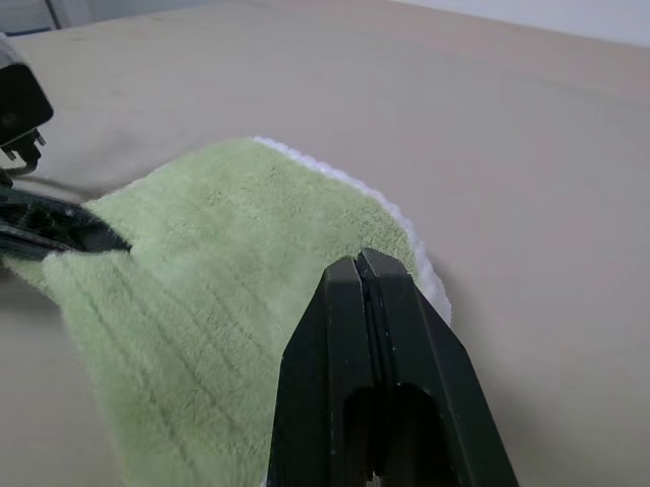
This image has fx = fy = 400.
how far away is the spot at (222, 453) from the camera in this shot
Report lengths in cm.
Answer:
9 cm
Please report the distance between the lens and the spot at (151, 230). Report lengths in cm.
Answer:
16 cm
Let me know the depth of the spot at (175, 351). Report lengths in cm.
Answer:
11 cm
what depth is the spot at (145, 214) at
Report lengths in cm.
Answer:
17 cm
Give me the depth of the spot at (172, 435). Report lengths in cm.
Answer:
9 cm
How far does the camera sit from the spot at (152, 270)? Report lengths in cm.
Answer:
13 cm
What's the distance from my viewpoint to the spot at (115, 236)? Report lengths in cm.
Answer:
15 cm
